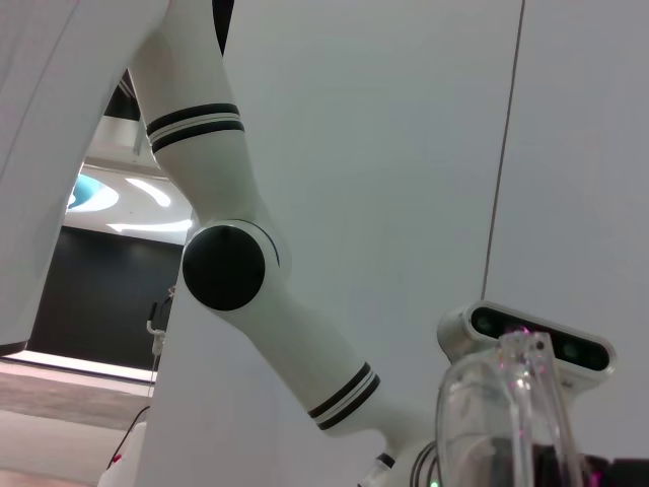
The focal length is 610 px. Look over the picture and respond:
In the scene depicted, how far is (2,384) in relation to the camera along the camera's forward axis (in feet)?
13.937

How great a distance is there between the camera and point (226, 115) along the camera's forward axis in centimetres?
44.3

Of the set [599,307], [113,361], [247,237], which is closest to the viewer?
[247,237]

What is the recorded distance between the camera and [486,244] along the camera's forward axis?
2.522 feet

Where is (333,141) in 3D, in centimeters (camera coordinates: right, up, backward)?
(0.2, 13.5, -79.5)

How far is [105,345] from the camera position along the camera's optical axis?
4265 mm

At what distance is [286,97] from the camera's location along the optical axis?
31.73 inches

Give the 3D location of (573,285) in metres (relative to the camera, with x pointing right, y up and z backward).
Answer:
(0.297, -0.049, -0.759)

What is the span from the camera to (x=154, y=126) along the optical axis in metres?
0.441

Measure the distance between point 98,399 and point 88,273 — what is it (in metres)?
0.893

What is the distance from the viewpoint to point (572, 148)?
30.86 inches

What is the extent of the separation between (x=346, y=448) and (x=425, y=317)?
0.606ft

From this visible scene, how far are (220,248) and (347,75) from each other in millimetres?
454

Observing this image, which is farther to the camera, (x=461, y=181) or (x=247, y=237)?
(x=461, y=181)

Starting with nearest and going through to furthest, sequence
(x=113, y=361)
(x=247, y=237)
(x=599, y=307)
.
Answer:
(x=247, y=237)
(x=599, y=307)
(x=113, y=361)

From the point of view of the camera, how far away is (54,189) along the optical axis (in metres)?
0.286

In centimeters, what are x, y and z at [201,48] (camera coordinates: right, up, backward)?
(-9.2, 13.9, -43.6)

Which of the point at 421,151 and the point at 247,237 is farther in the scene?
the point at 421,151

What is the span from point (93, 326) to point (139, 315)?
32.5 centimetres

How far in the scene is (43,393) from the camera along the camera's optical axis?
4257mm

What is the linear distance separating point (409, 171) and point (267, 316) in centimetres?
40.3

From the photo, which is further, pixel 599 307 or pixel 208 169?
pixel 599 307

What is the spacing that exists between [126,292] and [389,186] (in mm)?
3833
